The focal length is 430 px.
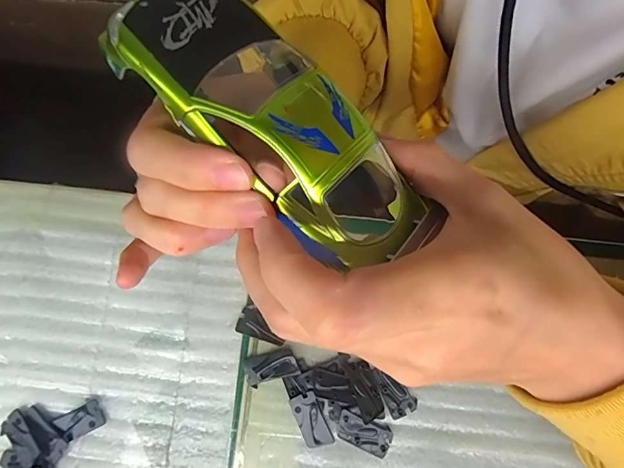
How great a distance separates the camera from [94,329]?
27.1cm

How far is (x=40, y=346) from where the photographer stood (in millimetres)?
269

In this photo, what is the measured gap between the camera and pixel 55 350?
0.269 metres

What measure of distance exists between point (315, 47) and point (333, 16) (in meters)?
0.022

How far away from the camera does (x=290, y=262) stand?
0.357ft

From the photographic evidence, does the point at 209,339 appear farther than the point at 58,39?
No

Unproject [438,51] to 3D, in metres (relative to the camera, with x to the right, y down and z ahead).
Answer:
(0.080, -0.116, 0.271)

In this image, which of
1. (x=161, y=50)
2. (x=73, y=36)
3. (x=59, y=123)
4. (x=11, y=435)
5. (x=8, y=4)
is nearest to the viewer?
(x=161, y=50)

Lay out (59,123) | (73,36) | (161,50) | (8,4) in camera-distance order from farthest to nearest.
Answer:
(59,123)
(73,36)
(8,4)
(161,50)

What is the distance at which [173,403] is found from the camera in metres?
0.263

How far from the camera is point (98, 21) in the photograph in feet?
1.999

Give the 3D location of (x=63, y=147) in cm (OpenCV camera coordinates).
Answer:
(-60.5, -21.2, 104.1)

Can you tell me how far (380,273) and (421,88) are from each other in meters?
0.219

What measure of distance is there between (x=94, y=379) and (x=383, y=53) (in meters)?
0.272

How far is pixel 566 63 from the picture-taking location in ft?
0.722

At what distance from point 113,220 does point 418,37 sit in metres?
0.226

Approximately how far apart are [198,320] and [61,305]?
0.294 feet

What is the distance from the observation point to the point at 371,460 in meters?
0.261

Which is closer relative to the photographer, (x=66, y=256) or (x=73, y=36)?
(x=66, y=256)

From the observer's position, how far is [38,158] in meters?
1.023

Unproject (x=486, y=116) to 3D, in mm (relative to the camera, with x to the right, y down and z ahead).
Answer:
(118, -80, 290)

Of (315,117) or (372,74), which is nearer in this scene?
(315,117)

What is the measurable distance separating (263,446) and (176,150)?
20.2cm
